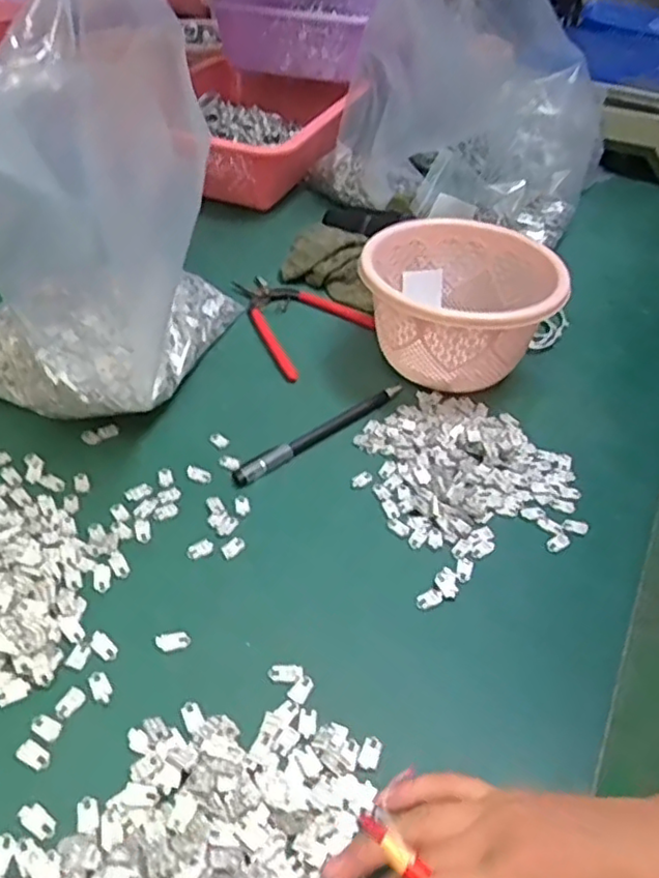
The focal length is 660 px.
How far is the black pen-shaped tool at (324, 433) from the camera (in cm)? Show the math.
Edge pixels: (233, 482), (400, 385)
True span across the line of sight ≈ 13.6 cm
Apparent span = √((400 - 233)² + (482 - 385)²) = 193 px
Depth = focal length × true span / apparent span = 660 × 13.6 / 193 = 46.5 cm
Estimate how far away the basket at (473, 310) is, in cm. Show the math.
Edge pixels: (359, 277), (570, 277)
True span across the line of sight ≈ 16.2 cm
Apparent span = 570 - 359 = 211 px
Depth = focal length × true span / apparent span = 660 × 16.2 / 211 = 50.7 cm
